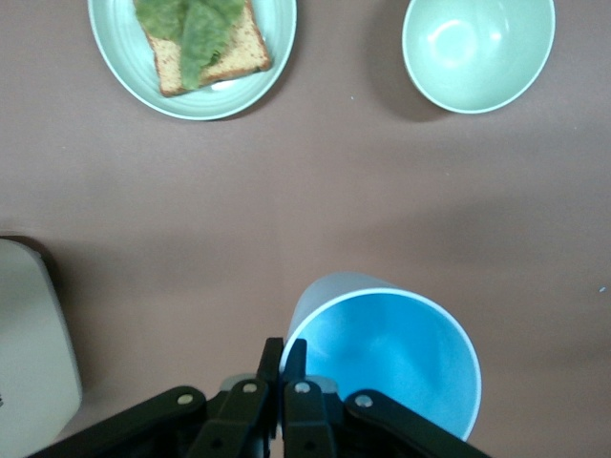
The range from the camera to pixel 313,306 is 14.5 cm.
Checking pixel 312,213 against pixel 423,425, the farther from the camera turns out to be pixel 312,213.
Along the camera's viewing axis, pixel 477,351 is 47.1 cm out.
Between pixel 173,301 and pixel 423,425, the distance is 41.0 cm.
